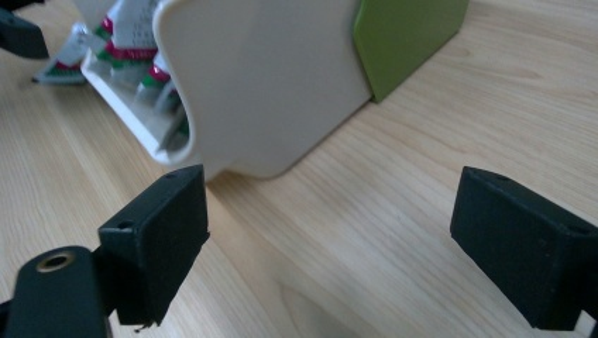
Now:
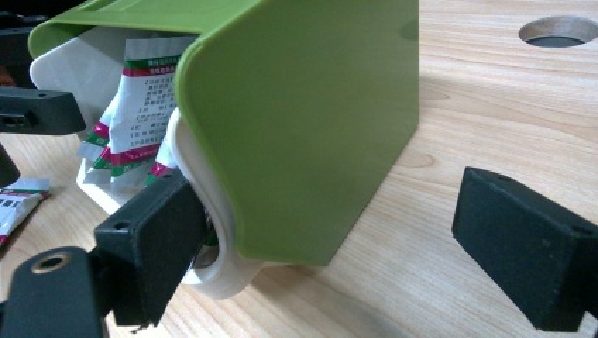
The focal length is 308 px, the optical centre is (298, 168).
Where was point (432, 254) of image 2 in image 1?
[460, 104]
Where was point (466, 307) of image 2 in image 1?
[481, 133]
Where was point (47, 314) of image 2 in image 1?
on the gripper
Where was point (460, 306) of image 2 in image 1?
[477, 132]
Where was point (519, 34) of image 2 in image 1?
out of view
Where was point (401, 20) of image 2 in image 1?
out of view
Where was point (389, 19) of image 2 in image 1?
out of view
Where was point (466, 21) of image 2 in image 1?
out of view
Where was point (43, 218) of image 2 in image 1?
hidden
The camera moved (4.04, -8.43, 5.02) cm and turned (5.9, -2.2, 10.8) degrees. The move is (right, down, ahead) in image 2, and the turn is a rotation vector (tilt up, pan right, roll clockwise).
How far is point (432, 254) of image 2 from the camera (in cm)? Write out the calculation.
Match in image 1: (460, 104)
Lens distortion: small
Corrected for the turn = (460, 104) rotated by (-5.9, 2.2, -10.8) degrees = (460, 105)
Parallax in y = 105 - 254 = -149 px
Pixels from centre = 105 - 168 = -63 px
Depth = (focal length * move down - pixels from centre * move ahead) / parallax = (308 * (-8.43) - (-63) * 5.02) / (-149) = (-2596.44 - (-316.26)) / (-149) = -2280.18 / (-149) = 15.3 cm
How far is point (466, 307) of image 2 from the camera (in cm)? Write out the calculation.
Match in image 1: (481, 133)
Lens distortion: small
Corrected for the turn = (481, 133) rotated by (-5.9, 2.2, -10.8) degrees = (488, 129)
Parallax in y = 129 - 307 = -178 px
Pixels from centre = 129 - 168 = -39 px
Depth = (focal length * move down - pixels from centre * move ahead) / parallax = (308 * (-8.43) - (-39) * 5.02) / (-178) = (-2596.44 - (-195.78)) / (-178) = -2400.66 / (-178) = 13.5 cm
